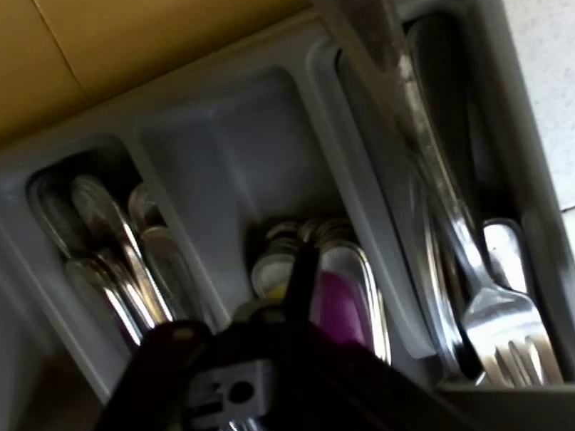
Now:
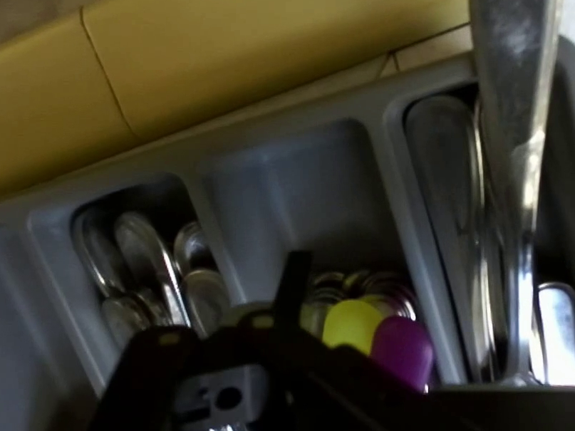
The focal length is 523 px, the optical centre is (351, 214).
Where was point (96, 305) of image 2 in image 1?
[60, 268]
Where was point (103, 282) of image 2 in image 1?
[64, 244]
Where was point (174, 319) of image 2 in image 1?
[137, 277]
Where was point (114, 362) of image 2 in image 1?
[82, 321]
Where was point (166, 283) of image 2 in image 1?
[125, 244]
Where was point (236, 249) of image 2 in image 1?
[184, 206]
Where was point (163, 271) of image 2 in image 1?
[121, 232]
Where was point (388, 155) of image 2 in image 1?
[318, 103]
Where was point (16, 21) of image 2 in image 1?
out of view
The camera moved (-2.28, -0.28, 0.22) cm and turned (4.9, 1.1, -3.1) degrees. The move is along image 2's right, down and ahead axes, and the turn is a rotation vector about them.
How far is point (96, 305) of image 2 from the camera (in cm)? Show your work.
Same point in image 1: (60, 268)
Lens distortion: small
Corrected for the turn = (60, 268) rotated by (-4.9, -1.1, 3.1) degrees = (39, 298)
Shift in x = 39 - 96 = -57 px
Pixels from centre = 39 - 351 = -312 px
Depth = (focal length · move right - pixels from centre · move ahead) / shift = (523 · (-2.28) - (-312) · 0.22) / (-57) = (-1192.44 - (-68.64)) / (-57) = -1123.8 / (-57) = 19.7 cm
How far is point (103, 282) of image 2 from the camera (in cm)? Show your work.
Same point in image 1: (64, 244)
Lens distortion: small
Corrected for the turn = (64, 244) rotated by (-4.9, -1.1, 3.1) degrees = (46, 274)
Shift in x = 46 - 103 = -57 px
Pixels from centre = 46 - 351 = -305 px
Depth = (focal length · move right - pixels from centre · move ahead) / shift = (523 · (-2.28) - (-305) · 0.22) / (-57) = (-1192.44 - (-67.1)) / (-57) = -1125.34 / (-57) = 19.7 cm
